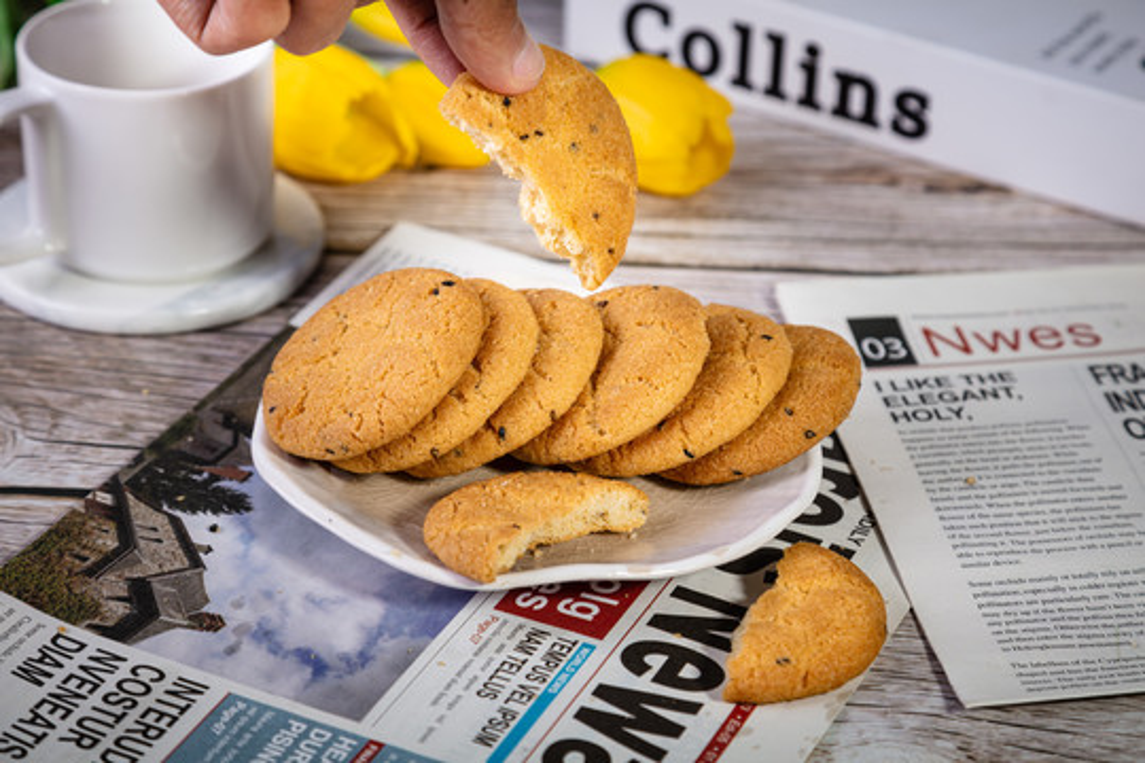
1. Tell me the distance from the viewpoint to the yellow tulip @ (x=671, y=123). (in centimetres) Answer in a sentence.
From the lens, the yellow tulip @ (x=671, y=123) is about 69.7 centimetres away.
2. Tell me the distance from the viewpoint to the white ceramic plate. (in centimetres) Answer in a sentence.
From the lens, the white ceramic plate is about 52.3 centimetres away.
3. Tell me the distance from the viewpoint to point (x=94, y=359). (in centimetres) Answer in a sentence.
From the lens, point (x=94, y=359) is about 62.2 centimetres away.
4. Tell me the distance from the viewpoint to the stack of cookie. (in centimetres) Answer in a sentence.
From the lens, the stack of cookie is about 52.3 centimetres away.
